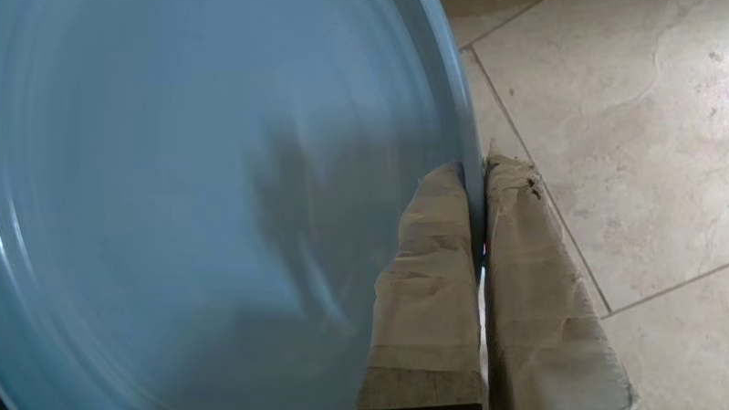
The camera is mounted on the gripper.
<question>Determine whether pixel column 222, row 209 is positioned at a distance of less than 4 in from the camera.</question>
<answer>no</answer>
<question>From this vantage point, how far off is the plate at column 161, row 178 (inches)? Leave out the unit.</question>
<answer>7.8</answer>
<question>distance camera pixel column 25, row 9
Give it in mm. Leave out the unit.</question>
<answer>191</answer>
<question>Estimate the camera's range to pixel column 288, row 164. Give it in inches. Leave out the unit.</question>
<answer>6.9</answer>
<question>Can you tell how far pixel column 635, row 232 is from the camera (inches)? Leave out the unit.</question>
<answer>23.0</answer>
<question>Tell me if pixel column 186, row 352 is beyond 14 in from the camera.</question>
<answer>no</answer>
